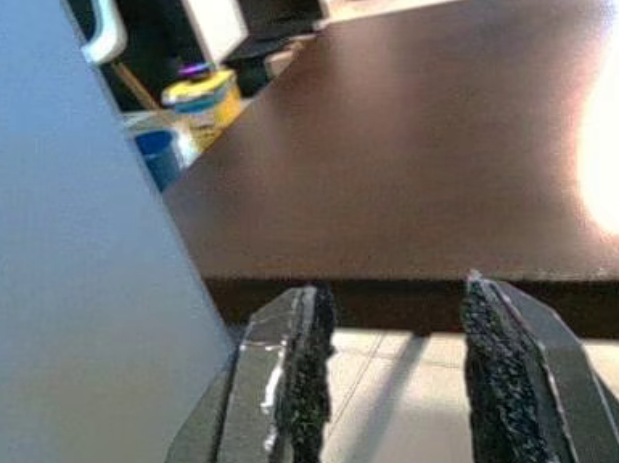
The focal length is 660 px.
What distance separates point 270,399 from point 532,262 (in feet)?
1.297

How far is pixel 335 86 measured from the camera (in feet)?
2.818

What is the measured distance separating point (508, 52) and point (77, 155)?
584 millimetres

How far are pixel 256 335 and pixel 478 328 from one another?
0.112ft

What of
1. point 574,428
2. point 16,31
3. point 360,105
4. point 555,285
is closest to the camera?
point 574,428

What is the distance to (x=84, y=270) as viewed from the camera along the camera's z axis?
1.288ft

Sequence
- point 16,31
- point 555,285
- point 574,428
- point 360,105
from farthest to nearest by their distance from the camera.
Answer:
point 360,105 > point 555,285 > point 16,31 > point 574,428

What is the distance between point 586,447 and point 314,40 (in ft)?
3.266

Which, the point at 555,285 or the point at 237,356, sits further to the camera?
the point at 555,285

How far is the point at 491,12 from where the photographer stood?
0.891m

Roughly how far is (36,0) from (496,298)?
349 millimetres

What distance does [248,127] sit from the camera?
33.12 inches

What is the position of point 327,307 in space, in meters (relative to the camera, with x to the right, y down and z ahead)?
(0.003, 0.012, 0.104)

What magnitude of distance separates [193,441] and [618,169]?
0.495 metres

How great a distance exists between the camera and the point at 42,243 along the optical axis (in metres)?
0.369

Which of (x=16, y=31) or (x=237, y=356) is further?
(x=16, y=31)

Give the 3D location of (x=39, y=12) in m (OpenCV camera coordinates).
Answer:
(-0.151, -0.123, 0.367)

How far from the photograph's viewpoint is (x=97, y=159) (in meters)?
0.401

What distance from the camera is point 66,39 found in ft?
1.253

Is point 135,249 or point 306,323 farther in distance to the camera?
point 135,249

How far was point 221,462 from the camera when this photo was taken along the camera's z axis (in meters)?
0.073

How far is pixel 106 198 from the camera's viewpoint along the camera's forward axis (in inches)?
16.02

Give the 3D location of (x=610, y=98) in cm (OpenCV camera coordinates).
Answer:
(27.8, -12.3, 59.9)
